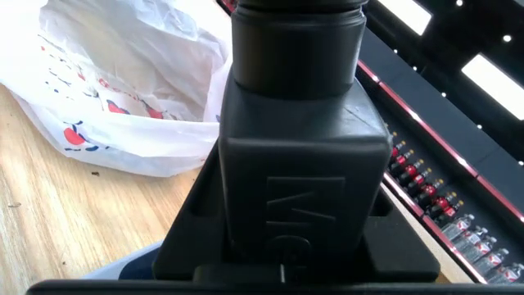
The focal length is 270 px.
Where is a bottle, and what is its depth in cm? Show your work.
Position in the image: (488, 262)
Opposite edges: (477, 270), (507, 250)
Size in pixels = sqrt((507 - 477)^2 + (270 - 250)^2) = 36 px
Actual size ≈ 20.6 cm
Depth = focal length * actual size / size in pixels = 270 * 20.6 / 36 = 154.5 cm
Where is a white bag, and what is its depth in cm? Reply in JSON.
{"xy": [104, 57], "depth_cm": 36.5}
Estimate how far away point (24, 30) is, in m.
0.231
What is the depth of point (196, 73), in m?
0.427
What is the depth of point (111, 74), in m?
0.354
